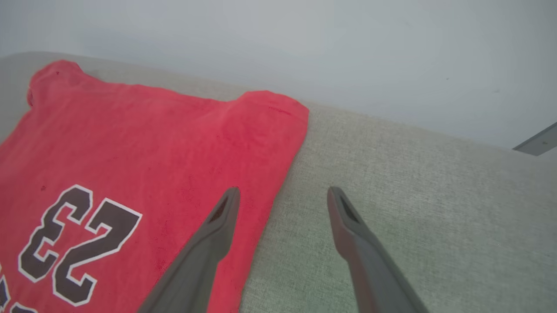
<question>Compute the depth of the pale wall at (304,43) in camera coordinates.</question>
<answer>31.8 centimeters</answer>
<question>Range to the surface at (356,164)?</question>
<answer>20.2 centimeters</answer>
<question>what is distance of the surface at (162,177) to the camera</question>
<answer>20.2 centimeters</answer>
<question>How far is the grey cushion at (413,182) from where the picture was taken?</question>
<answer>19.1 centimeters</answer>
<question>between the surface at (208,162) and the surface at (319,258) which is further from camera</question>
<answer>The surface at (208,162)</answer>
<question>Would you say the surface at (243,97) lies more than 50 centimeters from where the camera is?</question>
<answer>No</answer>
<question>Judging from the image, how far is the pale wall at (304,43) from the grey cushion at (413,182)?</question>
<answer>24.6 centimeters</answer>
